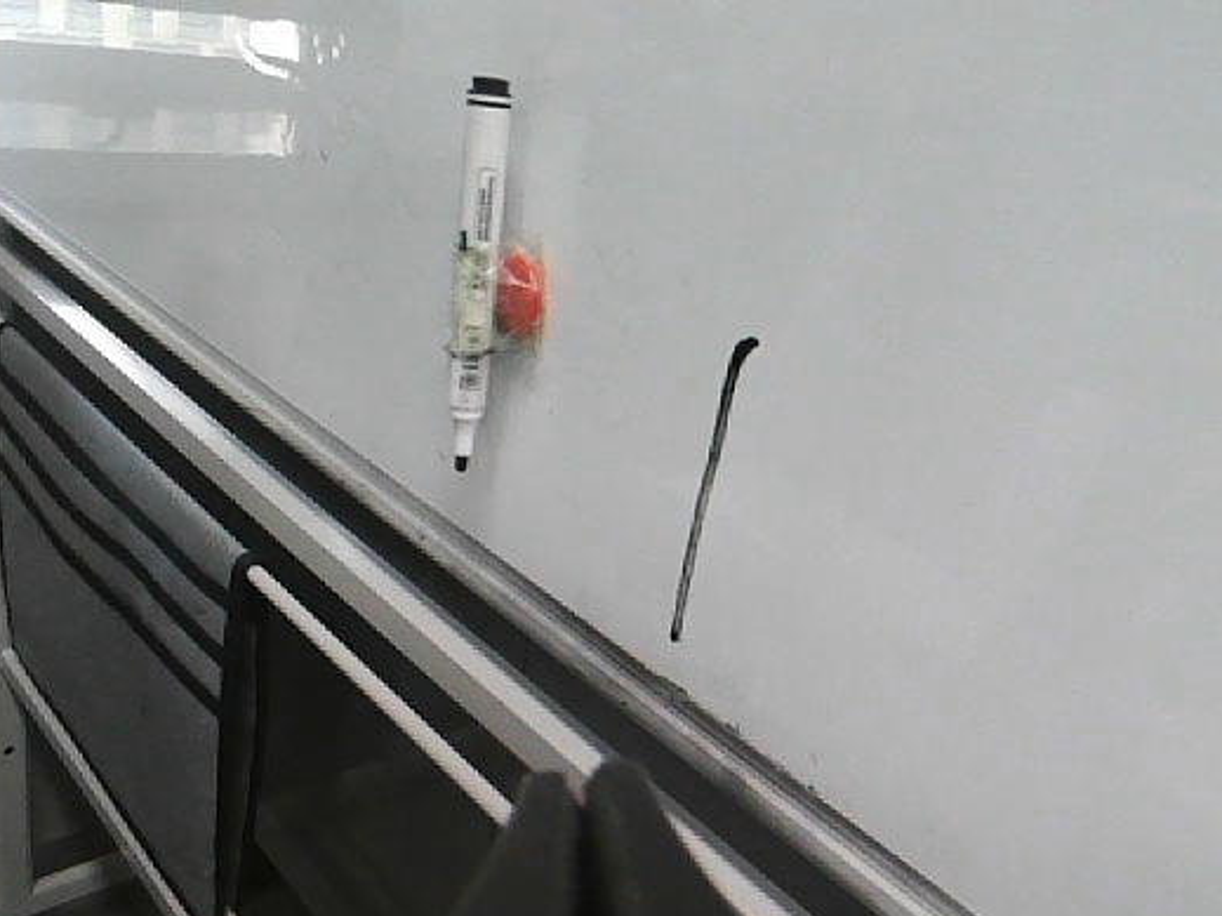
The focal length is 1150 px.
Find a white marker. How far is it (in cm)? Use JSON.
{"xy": [490, 104], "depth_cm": 38.3}
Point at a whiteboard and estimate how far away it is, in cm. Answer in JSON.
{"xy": [1013, 599], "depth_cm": 29.2}
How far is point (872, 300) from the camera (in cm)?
30.8
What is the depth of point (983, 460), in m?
0.292
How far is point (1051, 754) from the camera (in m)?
0.292
